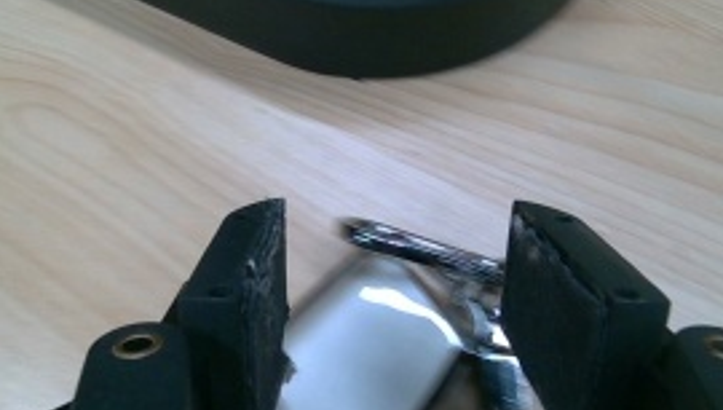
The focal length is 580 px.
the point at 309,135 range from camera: 175 mm
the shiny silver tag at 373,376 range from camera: 129 mm
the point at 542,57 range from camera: 184 mm
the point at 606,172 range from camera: 164 mm
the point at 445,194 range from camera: 164 mm
